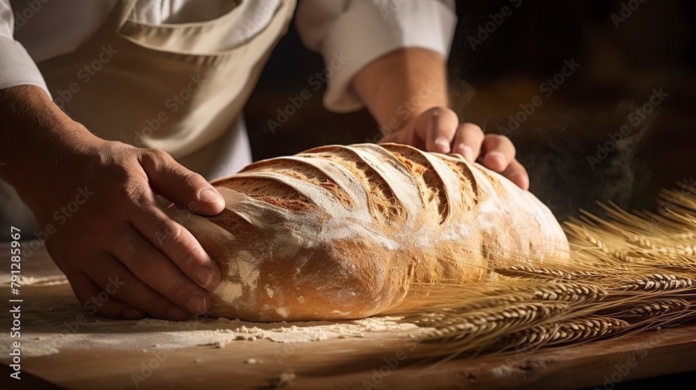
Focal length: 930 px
> What depth would a depth sensor at the camera report for the surface at 172,309? Tell me briefly.
About 830 mm.
> What's the spatial distance between the surface at 172,309 and the crusty bread loaf seen at 362,230? Tell me briefly.
It comes to 184 mm.
> Estimate the distance between the camera and the crusty bread loaf seen at 362,230. Answer in a sentence.
The crusty bread loaf seen at 362,230 sits about 843 mm away.
> At what distance from the camera does the surface at 75,246 appear? Tell me briefly.
Somewhere near 832 mm.
> Using depth, how far is the surface at 117,150 from the surface at 362,292? Tell me briefly.
The distance is about 253 mm.
> depth of the surface at 362,292
Tell me briefly.
It's 830 mm away.
> Tell me the distance from the viewpoint to the surface at 117,150. Tell me briefly.
The surface at 117,150 sits about 830 mm away.
